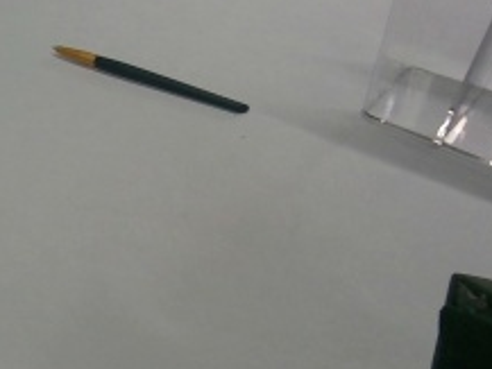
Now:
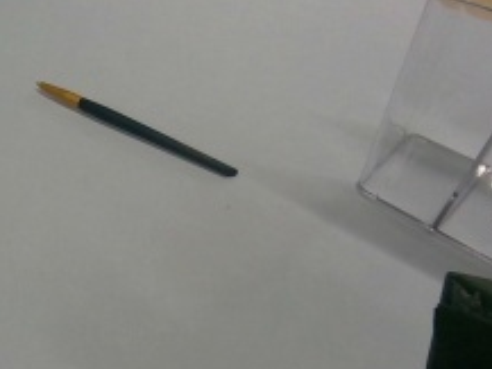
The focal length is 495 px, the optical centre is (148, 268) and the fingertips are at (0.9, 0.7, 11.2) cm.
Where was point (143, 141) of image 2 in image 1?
[157, 89]
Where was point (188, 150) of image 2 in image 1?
[201, 93]
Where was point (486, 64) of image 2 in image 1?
out of view
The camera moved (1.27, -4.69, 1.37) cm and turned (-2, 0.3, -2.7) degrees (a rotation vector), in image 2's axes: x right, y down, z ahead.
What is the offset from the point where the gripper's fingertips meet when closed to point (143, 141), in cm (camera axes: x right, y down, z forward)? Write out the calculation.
Same point in image 1: (157, 89)
Lens distortion: small
Corrected for the turn = (157, 89) rotated by (2, -0.3, 2.7) degrees = (163, 70)
Shift in y = 70 - 141 = -71 px
Pixels from centre = 70 - 268 = -198 px
Depth = (focal length * move down - pixels from centre * move ahead) / shift = (495 * (-4.69) - (-198) * 1.37) / (-71) = (-2321.55 - (-271.26)) / (-71) = -2050.29 / (-71) = 28.9 cm
Right of the camera = (x - centre x) * depth / focal length = (143 - 148) * 28.9 / 495 = -0.3 cm
Down from the camera = (y - centre y) * depth / focal length = (141 - 268) * 28.9 / 495 = -7.4 cm
Offset = (right, down, depth) - fingertips = (-0.3, -7.4, 28.9) - (0.9, 0.7, 11.2) = (-1.2, -8.1, 17.7) cm
Between the fingers? no
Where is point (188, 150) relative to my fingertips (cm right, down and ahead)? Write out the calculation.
Same point in image 1: (201, 93)
Lens distortion: small
Corrected for the turn = (201, 93) rotated by (2, -0.3, 2.7) degrees = (208, 76)
Shift in y = 76 - 150 = -74 px
Pixels from centre = 76 - 268 = -192 px
Depth = (focal length * move down - pixels from centre * move ahead) / shift = (495 * (-4.69) - (-192) * 1.37) / (-74) = (-2321.55 - (-263.04)) / (-74) = -2058.51 / (-74) = 27.8 cm
Right of the camera = (x - centre x) * depth / focal length = (188 - 148) * 27.8 / 495 = 2.2 cm
Down from the camera = (y - centre y) * depth / focal length = (150 - 268) * 27.8 / 495 = -6.6 cm
Offset = (right, down, depth) - fingertips = (2.2, -6.6, 27.8) - (0.9, 0.7, 11.2) = (1.3, -7.3, 16.6) cm
Between the fingers? no
